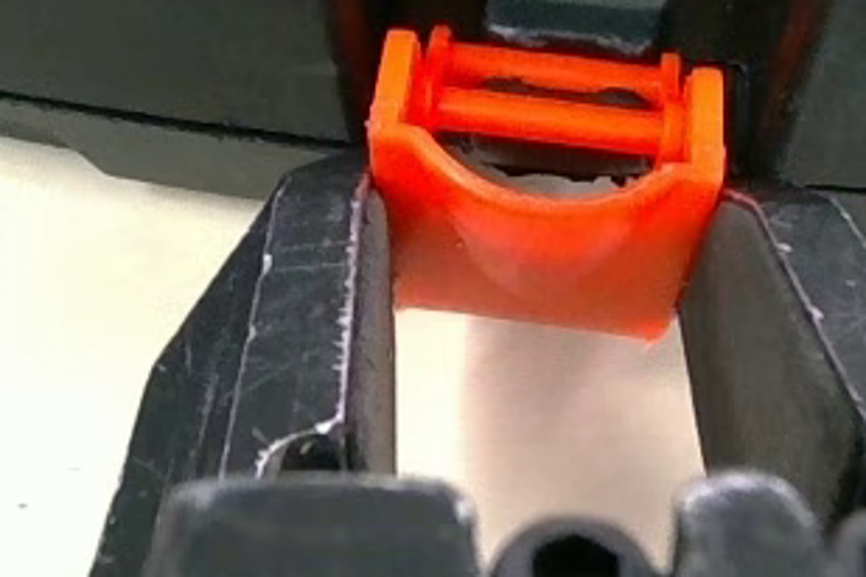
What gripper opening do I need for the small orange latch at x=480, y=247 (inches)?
Approximately 1.1in
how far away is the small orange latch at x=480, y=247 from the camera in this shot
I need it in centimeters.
Approximately 9.4cm
